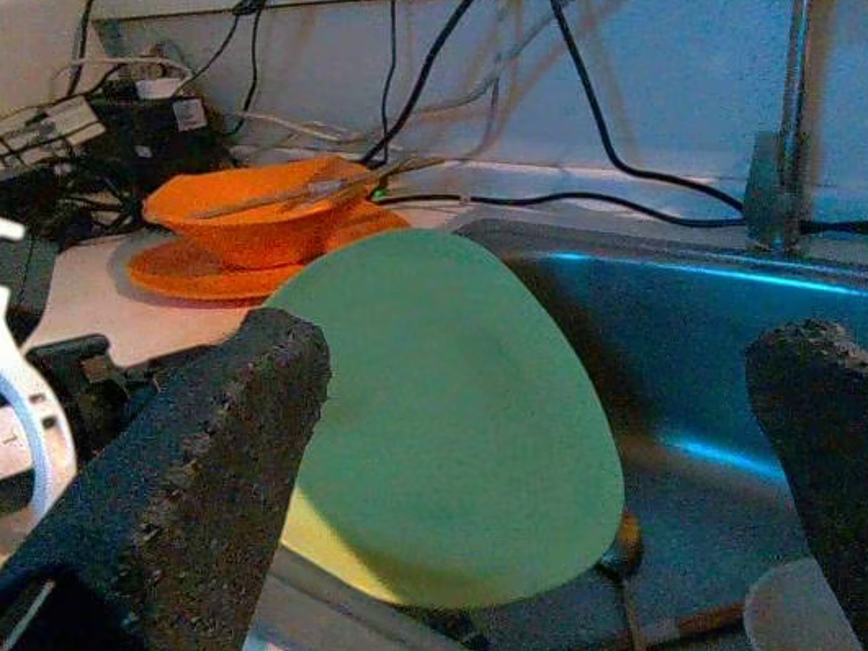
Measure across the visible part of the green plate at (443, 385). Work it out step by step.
True span ~ 21.8 cm
Edges: (433, 232), (459, 607)
Span in pixels = sqrt((459 - 433)**2 + (607 - 232)**2) = 376 px
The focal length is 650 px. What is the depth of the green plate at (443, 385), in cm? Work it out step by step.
Distance from the camera = focal length * true span / span in pixels = 650 * 21.8 / 376 = 37.7 cm
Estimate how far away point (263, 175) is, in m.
0.599
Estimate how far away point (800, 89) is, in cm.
43.9
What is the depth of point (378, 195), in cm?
68.1
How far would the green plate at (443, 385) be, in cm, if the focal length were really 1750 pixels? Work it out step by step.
Distance from the camera = focal length * true span / span in pixels = 1750 * 21.8 / 376 = 101.5 cm
